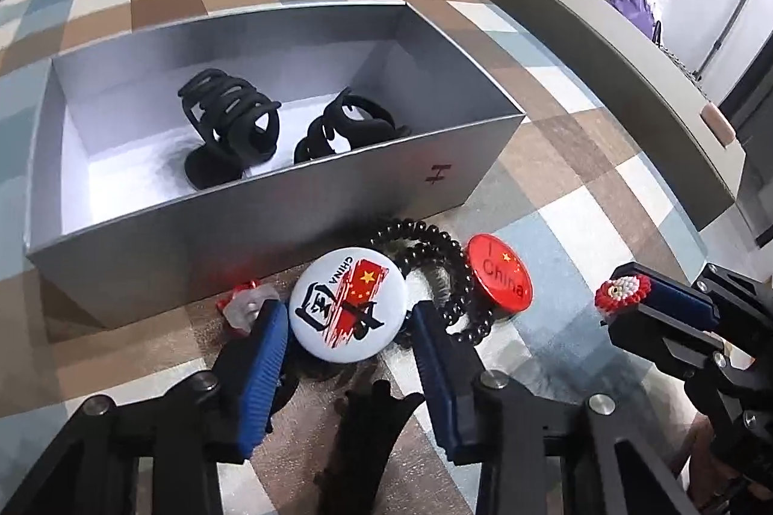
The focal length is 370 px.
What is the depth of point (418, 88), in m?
0.186
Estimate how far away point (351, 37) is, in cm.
18.2
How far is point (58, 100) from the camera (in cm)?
11.5
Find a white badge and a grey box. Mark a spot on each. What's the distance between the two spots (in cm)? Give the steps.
White badge: pixel (342, 311), depth ~ 12.0 cm
Grey box: pixel (288, 224), depth ~ 12.0 cm
Difference in the image plane ~ 3.4 cm
Depth difference = 12.0 - 12.0 = 0.0 cm
Distance = sqrt(difference in the image plane**2 + depth difference**2) = sqrt(3.4**2 + 0.0**2) = 3.4 cm
